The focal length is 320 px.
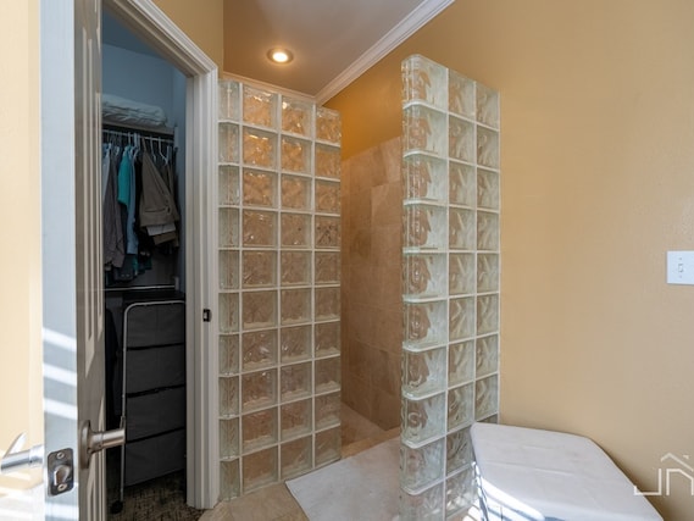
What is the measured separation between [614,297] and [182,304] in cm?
197

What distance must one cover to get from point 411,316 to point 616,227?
2.68 ft

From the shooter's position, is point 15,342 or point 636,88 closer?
point 15,342

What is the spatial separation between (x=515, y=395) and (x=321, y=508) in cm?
105

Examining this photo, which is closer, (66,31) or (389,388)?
(66,31)

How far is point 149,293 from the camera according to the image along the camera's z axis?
2.12 m

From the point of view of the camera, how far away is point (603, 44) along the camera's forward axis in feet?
4.20

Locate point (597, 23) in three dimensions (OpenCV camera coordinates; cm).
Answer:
(95, -91, 129)

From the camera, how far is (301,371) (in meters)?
1.82

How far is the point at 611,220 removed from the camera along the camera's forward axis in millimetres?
1264

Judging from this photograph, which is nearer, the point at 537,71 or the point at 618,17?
the point at 618,17

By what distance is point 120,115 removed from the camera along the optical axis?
200 cm

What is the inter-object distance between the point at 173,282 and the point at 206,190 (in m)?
1.10

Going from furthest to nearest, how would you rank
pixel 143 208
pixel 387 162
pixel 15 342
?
1. pixel 387 162
2. pixel 143 208
3. pixel 15 342

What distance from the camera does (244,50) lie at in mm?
2349

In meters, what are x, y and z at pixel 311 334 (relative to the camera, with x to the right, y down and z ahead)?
(-0.21, 0.43, 1.84)

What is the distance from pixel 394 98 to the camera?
228cm

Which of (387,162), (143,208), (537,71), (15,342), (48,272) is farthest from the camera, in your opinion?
(387,162)

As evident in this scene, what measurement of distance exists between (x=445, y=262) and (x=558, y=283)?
0.48 m

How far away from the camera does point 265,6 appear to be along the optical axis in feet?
6.31

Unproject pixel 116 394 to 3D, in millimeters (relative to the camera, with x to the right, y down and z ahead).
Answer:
(-1297, 752, 1749)

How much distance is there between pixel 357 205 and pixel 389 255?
0.56 metres

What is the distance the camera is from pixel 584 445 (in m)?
1.26
